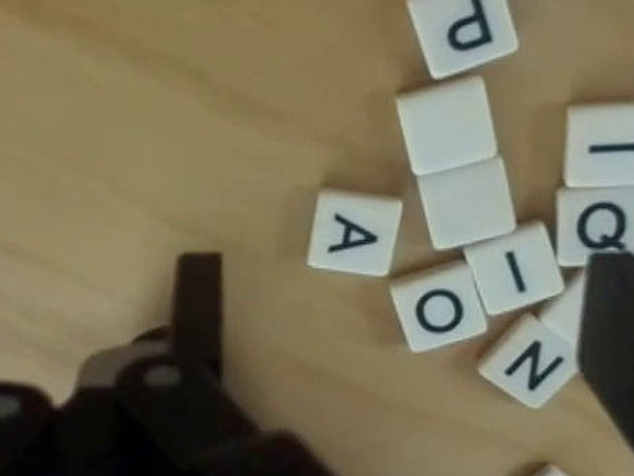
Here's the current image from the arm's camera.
What's the depth of the block at pixel (x=355, y=233) in this frame, in inches? Round it. Say it as you would aloud. Nine inches
What depth would a depth sensor at the camera report for the spot at pixel (x=29, y=450), in inches? Round it. Say it as you would aloud. Four inches
I need the actual distance from the spot at pixel (x=609, y=226) to the block at pixel (x=355, y=233), not the on-screen one. Measure in inches. Round it. Say it as you would aloud. Two inches
What's the range from the camera to the spot at pixel (x=186, y=231), in inches? Round it. Say it as you would aloud. Nine inches
Checking: how far is the spot at pixel (x=2, y=192) from my camera right now, in inches? Round it. Say it as you would aloud. Nine inches
